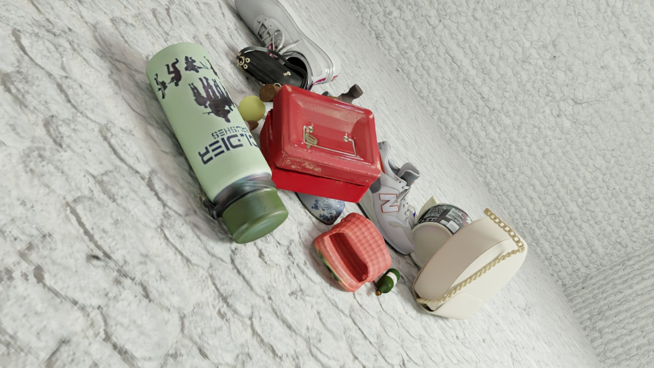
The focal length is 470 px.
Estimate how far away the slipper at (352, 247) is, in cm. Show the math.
Edge pixels: (335, 224), (374, 279)
Physical size across the line of sight ≈ 10.4 cm
Size in pixels = √((374 - 335)² + (279 - 224)²) = 67 px
Distance = focal length · physical size / size in pixels = 470 · 10.4 / 67 = 73.0 cm
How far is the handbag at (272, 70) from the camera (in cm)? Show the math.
Edge pixels: (243, 48), (305, 88)
Physical size across the line of sight ≈ 12.8 cm
Size in pixels = √((305 - 243)² + (88 - 48)²) = 74 px
Distance = focal length · physical size / size in pixels = 470 · 12.8 / 74 = 81.3 cm
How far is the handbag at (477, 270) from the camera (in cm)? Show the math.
Edge pixels: (426, 311), (510, 227)
Physical size across the line of sight ≈ 21.9 cm
Size in pixels = √((510 - 426)² + (311 - 227)²) = 119 px
Distance = focal length · physical size / size in pixels = 470 · 21.9 / 119 = 86.5 cm
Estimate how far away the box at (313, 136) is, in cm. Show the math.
Edge pixels: (260, 144), (377, 144)
Physical size across the line of sight ≈ 17.1 cm
Size in pixels = 377 - 260 = 117 px
Distance = focal length · physical size / size in pixels = 470 · 17.1 / 117 = 68.7 cm
